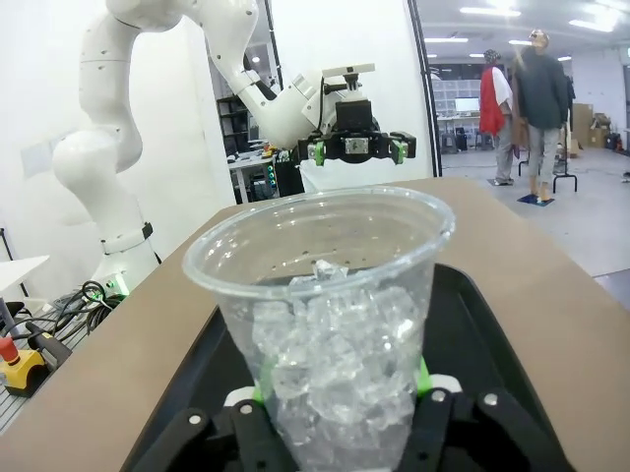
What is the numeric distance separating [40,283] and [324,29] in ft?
8.393

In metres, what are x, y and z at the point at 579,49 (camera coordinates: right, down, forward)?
(4.972, -3.715, 4.486)

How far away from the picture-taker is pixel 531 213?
9.686 ft

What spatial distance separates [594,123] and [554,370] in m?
7.627

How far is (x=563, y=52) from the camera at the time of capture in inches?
182.33

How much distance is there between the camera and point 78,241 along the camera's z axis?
6.015ft

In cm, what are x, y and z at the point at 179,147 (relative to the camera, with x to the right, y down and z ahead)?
(-65.2, -47.7, 156.9)

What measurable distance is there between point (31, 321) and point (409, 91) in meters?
2.176

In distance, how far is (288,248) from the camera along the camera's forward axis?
5.28 inches

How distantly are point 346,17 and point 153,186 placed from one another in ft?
4.999

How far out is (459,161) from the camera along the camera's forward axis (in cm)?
490.1

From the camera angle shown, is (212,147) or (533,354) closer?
(533,354)

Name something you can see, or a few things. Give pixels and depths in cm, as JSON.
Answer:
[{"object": "cup", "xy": [330, 324], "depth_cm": 7.9}]

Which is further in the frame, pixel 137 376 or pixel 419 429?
pixel 137 376

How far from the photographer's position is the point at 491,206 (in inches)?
21.94

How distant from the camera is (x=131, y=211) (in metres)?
0.663

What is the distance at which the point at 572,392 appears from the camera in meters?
0.189

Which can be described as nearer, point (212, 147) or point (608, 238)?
point (212, 147)
